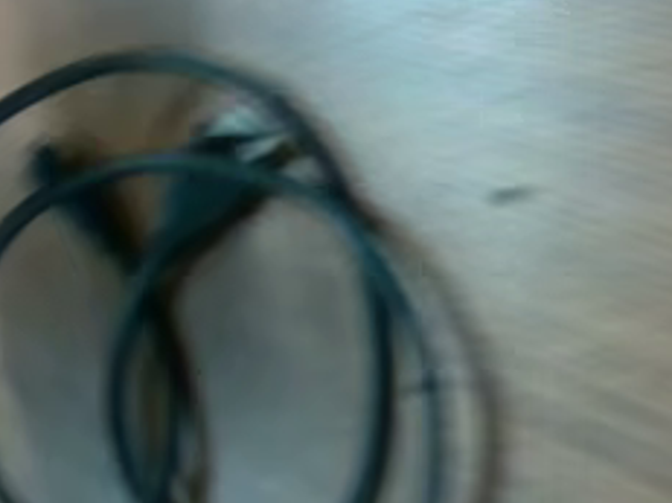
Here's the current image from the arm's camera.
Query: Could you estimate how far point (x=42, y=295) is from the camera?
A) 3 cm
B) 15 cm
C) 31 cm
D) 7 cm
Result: C
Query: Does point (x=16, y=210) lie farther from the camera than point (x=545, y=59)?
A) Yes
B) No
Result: A
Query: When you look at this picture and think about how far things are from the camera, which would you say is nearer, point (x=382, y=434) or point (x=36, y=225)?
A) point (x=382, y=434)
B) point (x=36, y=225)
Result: A
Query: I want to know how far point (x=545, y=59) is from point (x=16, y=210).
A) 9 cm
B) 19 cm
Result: B
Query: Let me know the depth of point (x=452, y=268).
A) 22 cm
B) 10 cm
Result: A
